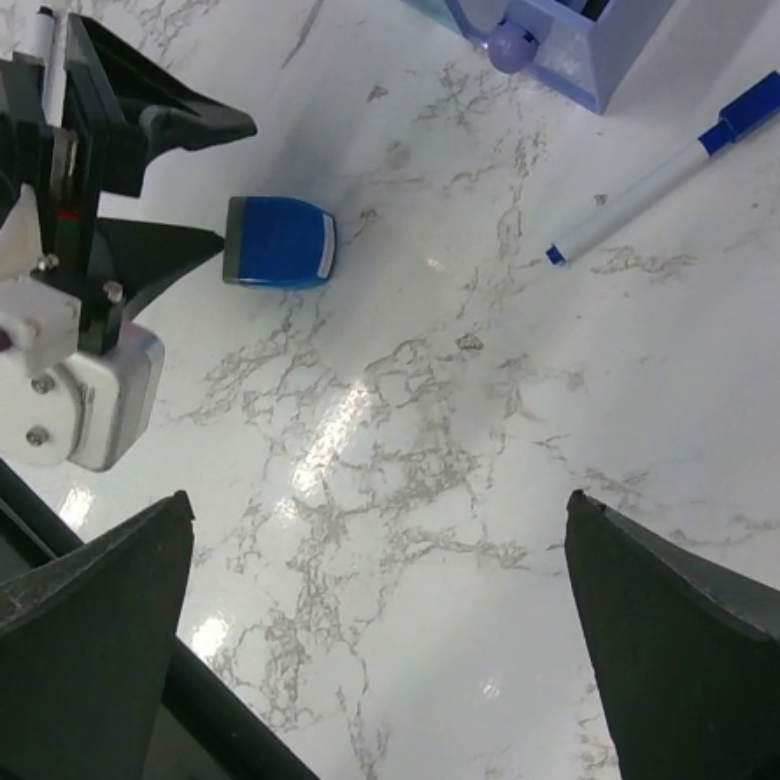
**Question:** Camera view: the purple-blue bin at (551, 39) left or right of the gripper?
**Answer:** right

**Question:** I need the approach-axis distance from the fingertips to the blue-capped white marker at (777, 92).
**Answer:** 6.9 inches

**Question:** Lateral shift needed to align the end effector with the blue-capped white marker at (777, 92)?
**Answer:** 5.8 inches right

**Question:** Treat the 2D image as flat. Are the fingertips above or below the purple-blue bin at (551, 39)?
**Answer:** below

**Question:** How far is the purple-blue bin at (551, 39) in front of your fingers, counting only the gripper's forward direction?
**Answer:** 7.0 inches

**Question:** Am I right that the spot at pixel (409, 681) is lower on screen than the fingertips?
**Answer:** yes

